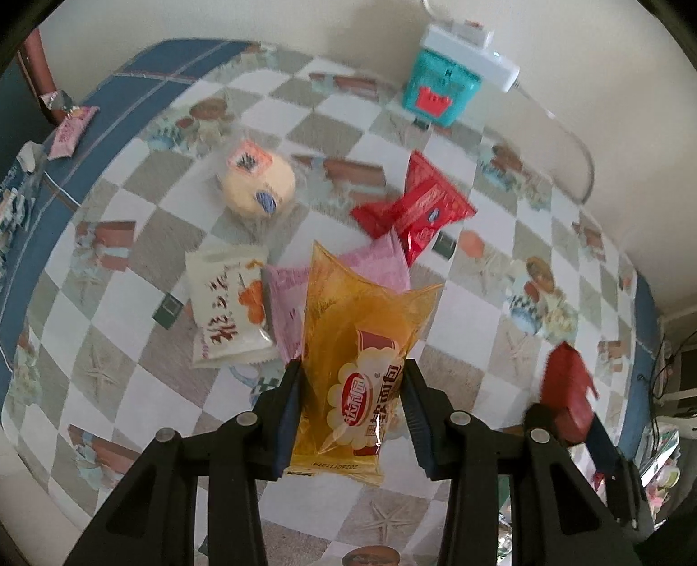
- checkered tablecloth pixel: 464,311
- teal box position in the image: 441,92
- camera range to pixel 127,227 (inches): 7.6
